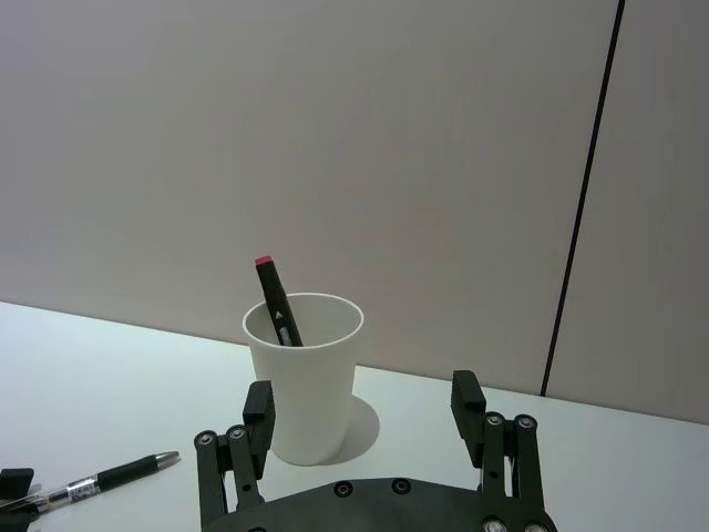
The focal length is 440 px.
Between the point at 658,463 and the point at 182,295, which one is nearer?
the point at 658,463

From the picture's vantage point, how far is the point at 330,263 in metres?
0.43

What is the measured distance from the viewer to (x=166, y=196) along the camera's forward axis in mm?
458

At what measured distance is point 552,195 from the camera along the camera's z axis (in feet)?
1.14

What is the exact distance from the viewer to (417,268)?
0.41m

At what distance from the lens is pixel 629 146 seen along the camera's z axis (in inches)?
12.55

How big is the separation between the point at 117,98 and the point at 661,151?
479 millimetres

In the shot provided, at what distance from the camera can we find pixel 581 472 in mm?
328

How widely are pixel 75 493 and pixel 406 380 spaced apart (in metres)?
0.28

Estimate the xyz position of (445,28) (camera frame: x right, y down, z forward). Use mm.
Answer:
(71, -179, 325)

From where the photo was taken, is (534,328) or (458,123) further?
(534,328)

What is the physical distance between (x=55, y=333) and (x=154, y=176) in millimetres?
234

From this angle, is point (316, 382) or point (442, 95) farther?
point (442, 95)

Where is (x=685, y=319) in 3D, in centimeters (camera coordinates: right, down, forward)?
(27.3, 4.4, 35.4)

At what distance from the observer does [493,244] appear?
1.239 feet

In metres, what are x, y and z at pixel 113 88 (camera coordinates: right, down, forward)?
(-0.235, -0.176, 0.427)

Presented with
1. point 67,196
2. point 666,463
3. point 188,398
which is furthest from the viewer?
point 67,196

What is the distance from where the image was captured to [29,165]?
1.618 feet

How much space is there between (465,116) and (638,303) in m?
0.21

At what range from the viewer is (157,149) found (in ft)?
1.44

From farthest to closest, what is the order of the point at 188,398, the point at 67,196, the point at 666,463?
the point at 67,196
the point at 188,398
the point at 666,463

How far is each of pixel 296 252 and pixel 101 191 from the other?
23.6 cm

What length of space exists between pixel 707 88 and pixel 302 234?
0.33 metres
